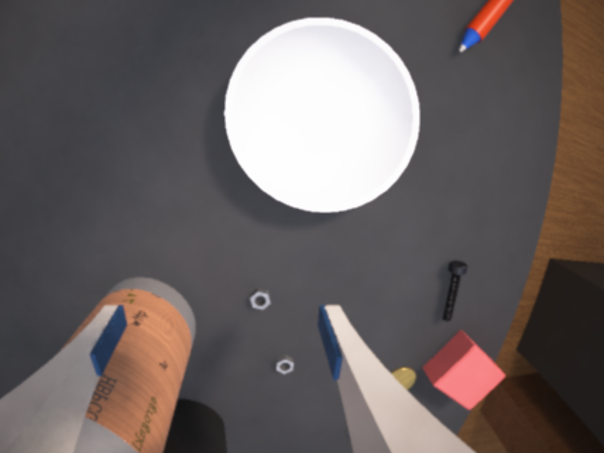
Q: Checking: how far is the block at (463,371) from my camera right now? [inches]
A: Approximately 7.5 in.
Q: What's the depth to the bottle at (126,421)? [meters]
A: Estimated at 0.087 m.
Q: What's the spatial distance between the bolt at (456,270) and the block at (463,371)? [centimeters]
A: My estimate is 6.9 cm.
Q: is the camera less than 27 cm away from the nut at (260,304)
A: yes
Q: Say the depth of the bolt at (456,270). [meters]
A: 0.182 m.
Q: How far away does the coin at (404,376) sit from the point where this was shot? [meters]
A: Its depth is about 0.209 m.
